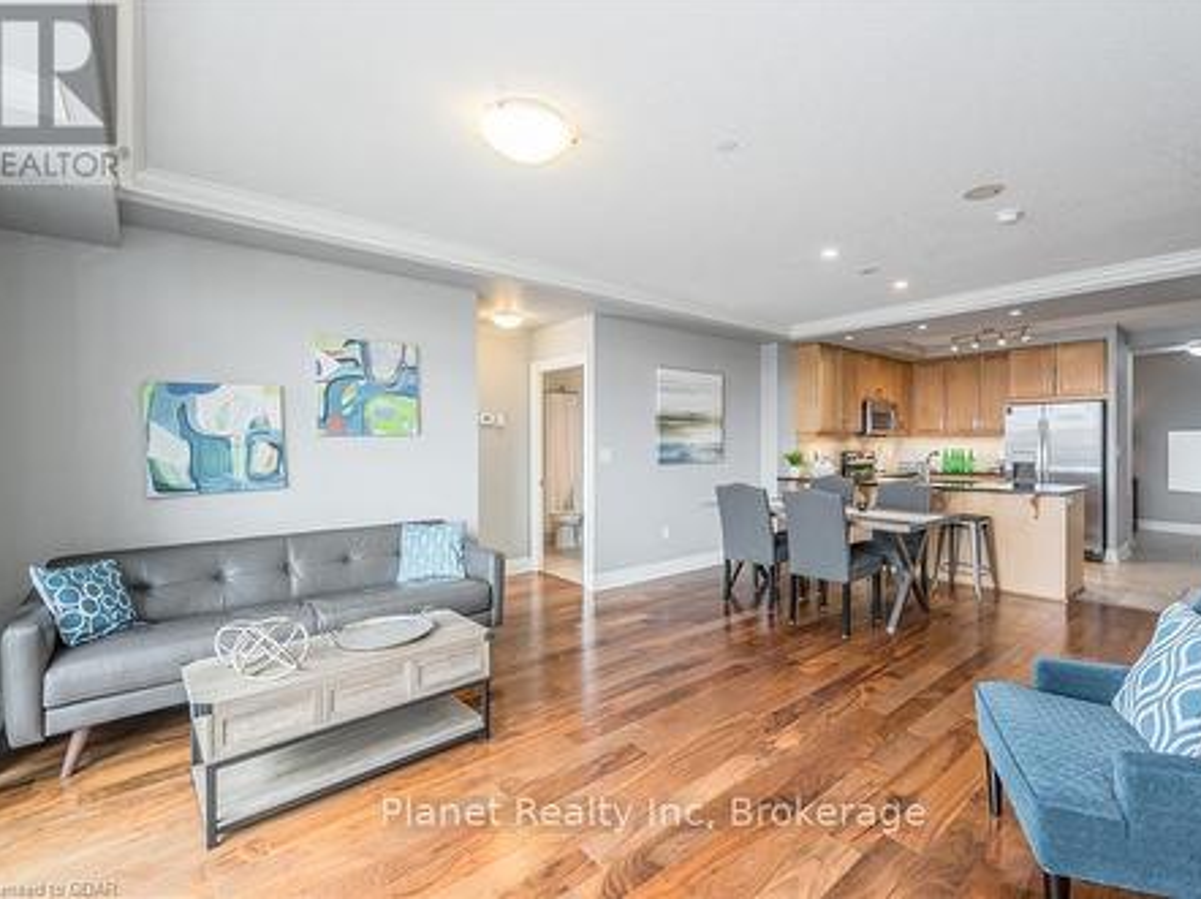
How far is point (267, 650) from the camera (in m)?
2.277
